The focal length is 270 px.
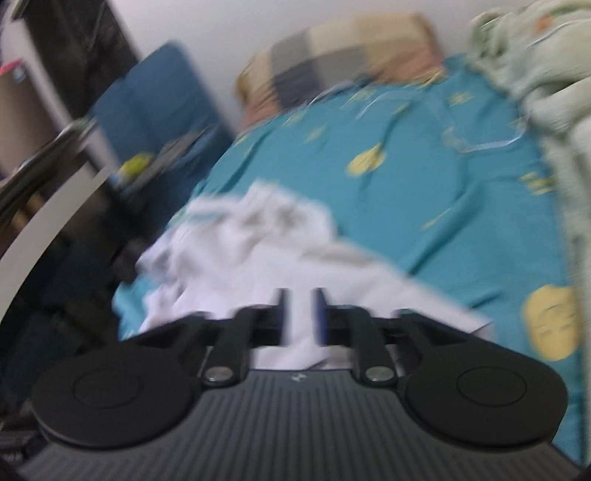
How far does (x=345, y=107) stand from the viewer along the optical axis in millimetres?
649

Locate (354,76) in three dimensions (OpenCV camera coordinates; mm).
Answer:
(165, -479, 745)

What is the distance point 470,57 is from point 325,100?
448 millimetres

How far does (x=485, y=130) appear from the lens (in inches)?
14.35

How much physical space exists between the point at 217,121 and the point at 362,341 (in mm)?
1354

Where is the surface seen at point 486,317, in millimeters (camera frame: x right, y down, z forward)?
(153, 71, 182)

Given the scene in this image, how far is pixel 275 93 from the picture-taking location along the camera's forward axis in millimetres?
847

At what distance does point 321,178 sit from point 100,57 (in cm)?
172.7

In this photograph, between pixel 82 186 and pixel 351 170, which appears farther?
pixel 82 186

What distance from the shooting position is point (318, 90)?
79.1cm

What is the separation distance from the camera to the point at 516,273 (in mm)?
199

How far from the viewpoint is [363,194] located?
0.367m

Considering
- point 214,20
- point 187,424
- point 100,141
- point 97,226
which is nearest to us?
point 187,424

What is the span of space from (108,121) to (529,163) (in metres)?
1.724

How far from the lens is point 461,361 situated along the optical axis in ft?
0.180

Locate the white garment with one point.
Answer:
(240, 252)

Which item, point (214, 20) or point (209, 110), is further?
point (209, 110)

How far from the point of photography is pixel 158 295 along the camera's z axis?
31.6 cm
